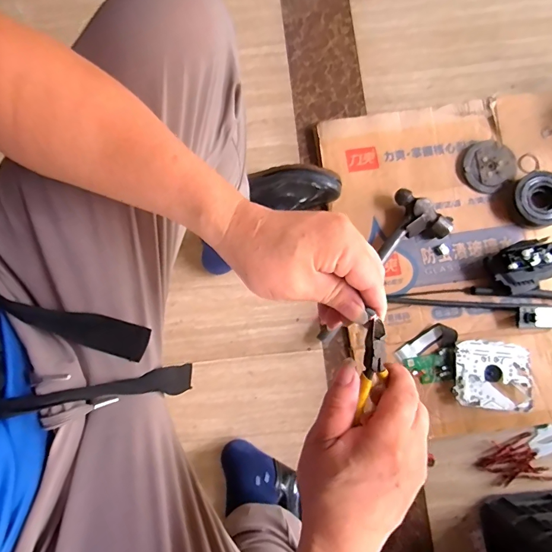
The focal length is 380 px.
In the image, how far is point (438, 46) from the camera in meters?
0.855

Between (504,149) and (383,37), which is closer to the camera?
(504,149)

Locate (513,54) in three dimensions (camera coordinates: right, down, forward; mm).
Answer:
(510, -476, 847)

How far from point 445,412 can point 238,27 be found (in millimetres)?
897

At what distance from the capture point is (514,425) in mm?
674

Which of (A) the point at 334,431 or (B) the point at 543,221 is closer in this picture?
(A) the point at 334,431

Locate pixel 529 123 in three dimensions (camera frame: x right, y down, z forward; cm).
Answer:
(51.4, -30.9, 79.8)

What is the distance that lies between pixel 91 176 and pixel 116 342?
149 millimetres

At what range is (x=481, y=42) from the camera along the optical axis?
0.857 m

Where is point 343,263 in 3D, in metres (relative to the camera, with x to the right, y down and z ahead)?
(0.044, -0.008, 0.252)

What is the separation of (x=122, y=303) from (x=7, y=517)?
0.190 metres

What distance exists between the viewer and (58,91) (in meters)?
0.260

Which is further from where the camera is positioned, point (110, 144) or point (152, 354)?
point (152, 354)

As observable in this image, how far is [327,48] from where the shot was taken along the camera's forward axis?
2.802 ft

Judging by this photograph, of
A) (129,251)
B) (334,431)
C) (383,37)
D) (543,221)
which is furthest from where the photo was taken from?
(383,37)

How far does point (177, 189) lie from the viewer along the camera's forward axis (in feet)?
0.869

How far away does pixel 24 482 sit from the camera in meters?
0.302

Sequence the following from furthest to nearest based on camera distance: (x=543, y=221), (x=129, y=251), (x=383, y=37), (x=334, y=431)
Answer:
(x=383, y=37)
(x=543, y=221)
(x=129, y=251)
(x=334, y=431)

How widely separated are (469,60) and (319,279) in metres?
0.846

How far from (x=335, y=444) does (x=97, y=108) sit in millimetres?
282

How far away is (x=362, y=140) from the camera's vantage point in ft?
2.591

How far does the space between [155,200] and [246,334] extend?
1.613 feet

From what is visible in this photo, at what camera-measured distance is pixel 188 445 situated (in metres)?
0.705
